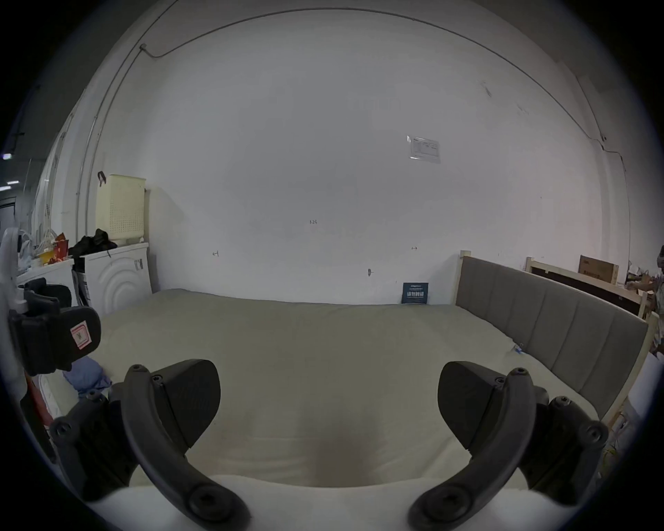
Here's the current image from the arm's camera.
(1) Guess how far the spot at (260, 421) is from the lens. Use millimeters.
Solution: The camera is 332 millimeters from the spot at (260, 421).
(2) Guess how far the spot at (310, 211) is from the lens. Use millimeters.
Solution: The camera is 1078 millimeters from the spot at (310, 211).
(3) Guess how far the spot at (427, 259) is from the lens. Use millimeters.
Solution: The camera is 1124 millimeters from the spot at (427, 259).
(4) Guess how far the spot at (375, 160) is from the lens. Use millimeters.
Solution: The camera is 1023 millimeters from the spot at (375, 160).
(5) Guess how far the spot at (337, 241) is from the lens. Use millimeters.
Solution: The camera is 1108 millimeters from the spot at (337, 241).
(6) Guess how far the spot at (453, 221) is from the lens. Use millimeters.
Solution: The camera is 1078 millimeters from the spot at (453, 221).
